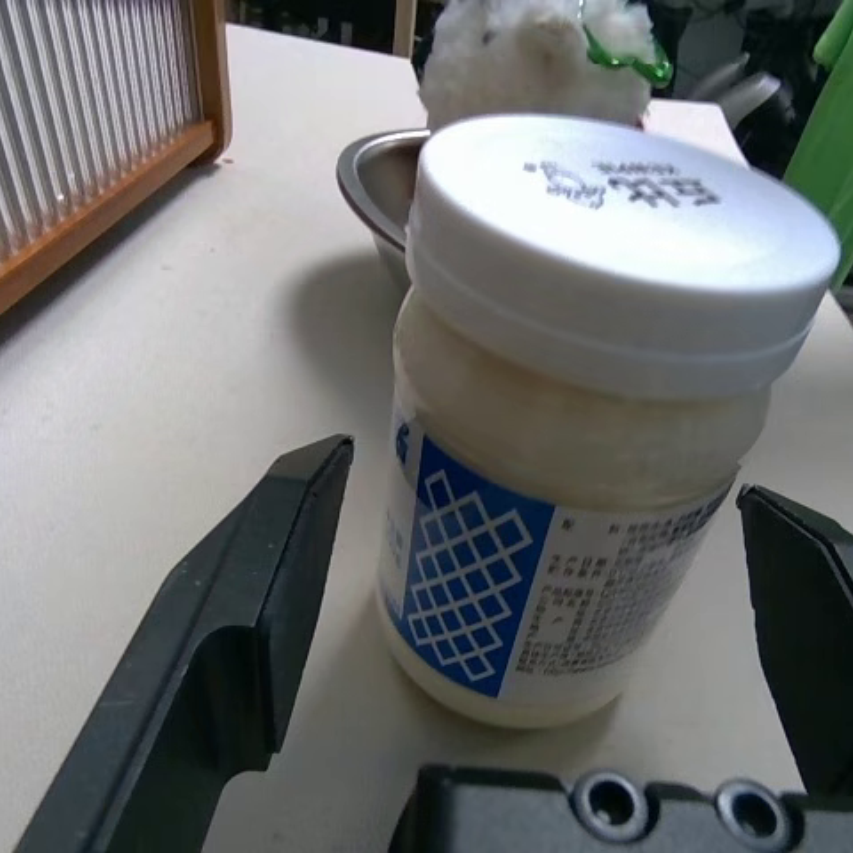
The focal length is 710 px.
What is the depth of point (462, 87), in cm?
21.2
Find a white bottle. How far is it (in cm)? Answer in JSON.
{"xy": [617, 292], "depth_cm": 7.8}
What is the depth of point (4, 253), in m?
0.219
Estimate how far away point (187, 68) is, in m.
0.309
